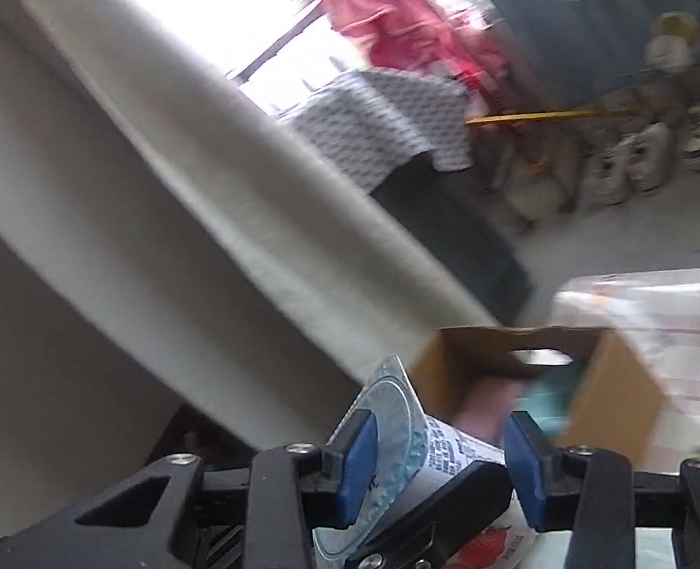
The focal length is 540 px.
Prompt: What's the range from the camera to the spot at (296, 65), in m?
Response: 1.992m

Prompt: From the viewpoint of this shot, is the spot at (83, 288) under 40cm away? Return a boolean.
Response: false

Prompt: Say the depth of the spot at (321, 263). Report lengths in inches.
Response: 39.7in

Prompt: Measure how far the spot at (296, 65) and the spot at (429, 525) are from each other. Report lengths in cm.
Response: 209.9cm

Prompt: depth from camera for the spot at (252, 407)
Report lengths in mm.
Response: 995mm

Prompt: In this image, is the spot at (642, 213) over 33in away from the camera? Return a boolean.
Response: true

